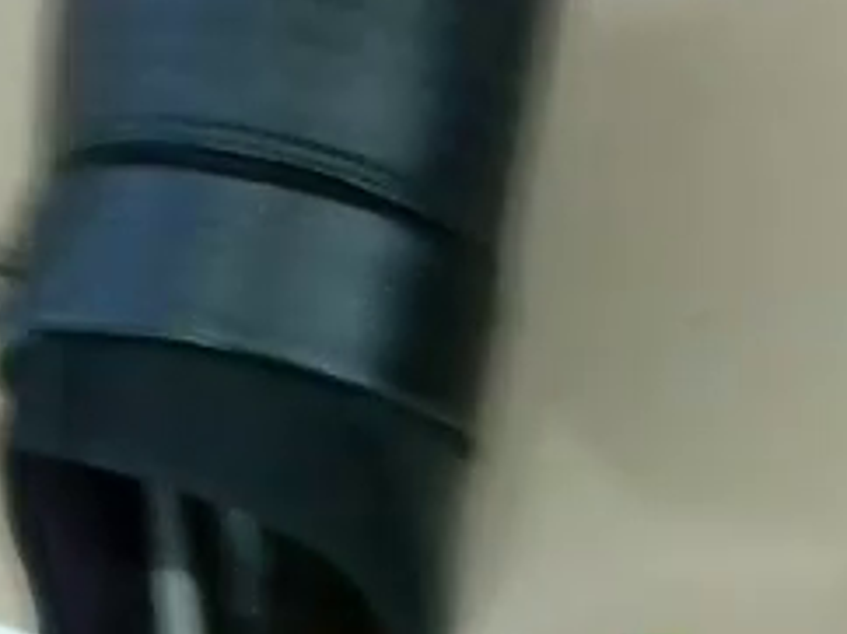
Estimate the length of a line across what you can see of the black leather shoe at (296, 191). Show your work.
Actual size ≈ 6.3 cm
Edges: (50, 155), (503, 222)
Size in the image = √((503 - 50)² + (222 - 155)²) = 458 px
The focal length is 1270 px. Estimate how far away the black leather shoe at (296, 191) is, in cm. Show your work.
Distance from the camera = focal length × actual size / size in the image = 1270 × 6.3 / 458 = 17.5 cm
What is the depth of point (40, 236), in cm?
16.8
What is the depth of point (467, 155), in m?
0.169
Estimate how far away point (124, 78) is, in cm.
16.6
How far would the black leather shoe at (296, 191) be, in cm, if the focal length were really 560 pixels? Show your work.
Distance from the camera = focal length × actual size / size in the image = 560 × 6.3 / 458 = 7.7 cm
